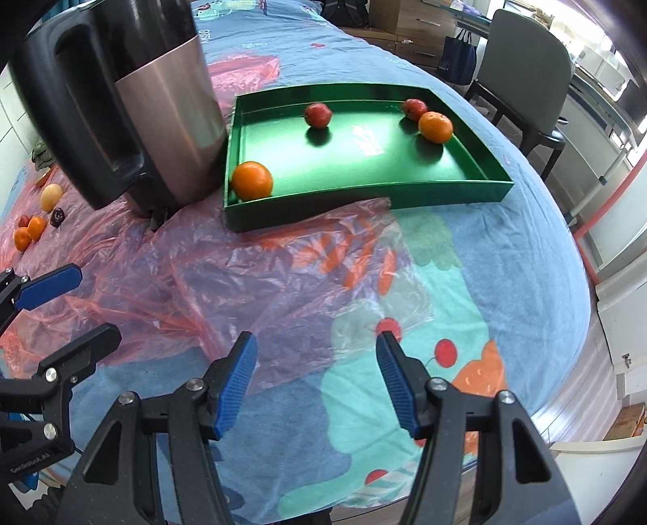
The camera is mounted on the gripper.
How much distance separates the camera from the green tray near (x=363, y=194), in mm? 192 millimeters.
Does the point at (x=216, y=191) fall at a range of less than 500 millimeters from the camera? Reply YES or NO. YES.
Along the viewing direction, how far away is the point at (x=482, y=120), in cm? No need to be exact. 29 centimeters.
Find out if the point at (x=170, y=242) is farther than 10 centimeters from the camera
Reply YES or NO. YES.
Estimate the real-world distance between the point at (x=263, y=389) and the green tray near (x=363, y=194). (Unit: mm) 164 millimeters.
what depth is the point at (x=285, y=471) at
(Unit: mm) 131 millimeters.
